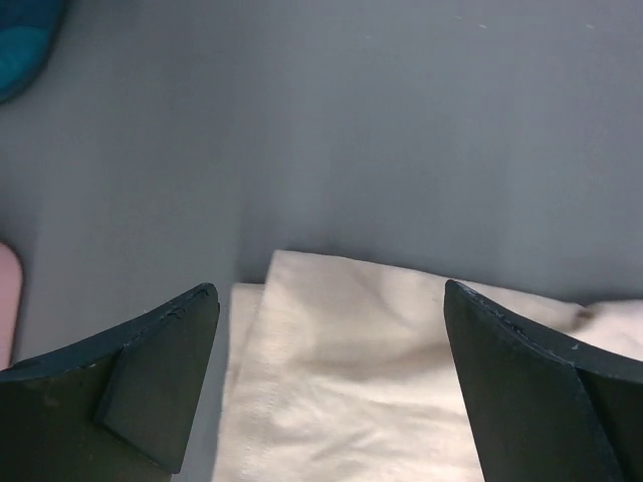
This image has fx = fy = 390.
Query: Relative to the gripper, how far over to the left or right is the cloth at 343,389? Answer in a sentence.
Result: Measured sideways from the fingers, the position of the cloth at 343,389 is 0.8cm to the right.
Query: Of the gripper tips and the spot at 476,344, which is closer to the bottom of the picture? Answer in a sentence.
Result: The spot at 476,344 is nearer the bottom of the picture than the gripper tips.
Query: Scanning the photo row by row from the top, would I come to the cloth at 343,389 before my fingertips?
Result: No.
